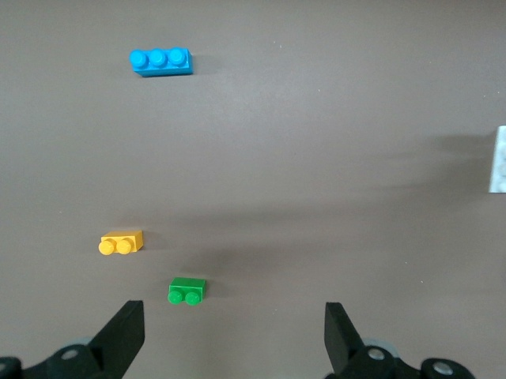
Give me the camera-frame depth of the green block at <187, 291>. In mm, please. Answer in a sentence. Measured from the camera, the green block at <187, 291> is 570 mm away.
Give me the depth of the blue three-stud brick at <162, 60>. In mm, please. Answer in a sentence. Measured from the camera, the blue three-stud brick at <162, 60> is 500 mm away.
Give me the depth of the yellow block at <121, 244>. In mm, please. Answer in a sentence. Measured from the camera, the yellow block at <121, 244> is 546 mm away.
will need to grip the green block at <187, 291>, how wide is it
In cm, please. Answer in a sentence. The estimated width of the green block at <187, 291> is 6.6 cm.
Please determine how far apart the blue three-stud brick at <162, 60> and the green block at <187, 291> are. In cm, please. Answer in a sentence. The 3D distance between the blue three-stud brick at <162, 60> and the green block at <187, 291> comes to 40.9 cm.
